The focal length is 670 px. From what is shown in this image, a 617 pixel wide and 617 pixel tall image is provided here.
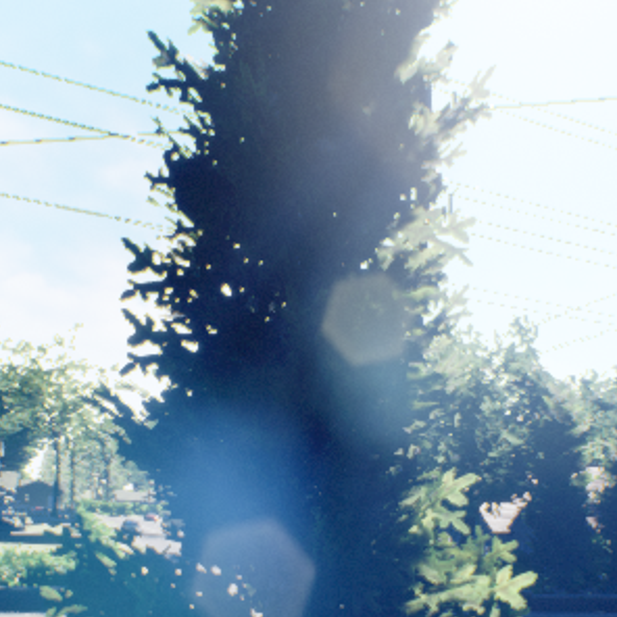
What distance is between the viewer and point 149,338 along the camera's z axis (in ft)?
23.2

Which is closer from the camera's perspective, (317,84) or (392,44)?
(317,84)

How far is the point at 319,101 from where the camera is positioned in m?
7.27

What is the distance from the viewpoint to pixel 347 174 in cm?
803

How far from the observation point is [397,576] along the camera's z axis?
5.58 metres

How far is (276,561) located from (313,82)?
4817 millimetres

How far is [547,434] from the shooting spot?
31.5 meters

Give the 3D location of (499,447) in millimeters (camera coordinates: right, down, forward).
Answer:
(10669, 7826, 36155)

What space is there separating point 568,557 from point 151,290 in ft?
94.2

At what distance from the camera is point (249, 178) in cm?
788

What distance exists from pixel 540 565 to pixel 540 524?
1.98m

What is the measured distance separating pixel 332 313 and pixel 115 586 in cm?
343

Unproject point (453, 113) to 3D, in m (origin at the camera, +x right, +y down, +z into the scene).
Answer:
(1.80, -2.30, 8.78)

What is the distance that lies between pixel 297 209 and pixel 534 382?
31.0 m

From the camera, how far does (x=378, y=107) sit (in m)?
7.25

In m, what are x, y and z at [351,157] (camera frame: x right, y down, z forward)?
(0.52, -1.69, 8.31)

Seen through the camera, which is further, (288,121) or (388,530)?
(288,121)

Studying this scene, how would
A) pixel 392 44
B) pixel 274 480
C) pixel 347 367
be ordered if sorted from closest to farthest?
pixel 274 480, pixel 347 367, pixel 392 44

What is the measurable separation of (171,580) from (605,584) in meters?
31.3

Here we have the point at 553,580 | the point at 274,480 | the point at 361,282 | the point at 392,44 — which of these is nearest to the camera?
the point at 274,480

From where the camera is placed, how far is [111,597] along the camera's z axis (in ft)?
20.1

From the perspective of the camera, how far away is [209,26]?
918 centimetres

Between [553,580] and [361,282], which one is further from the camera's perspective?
[553,580]
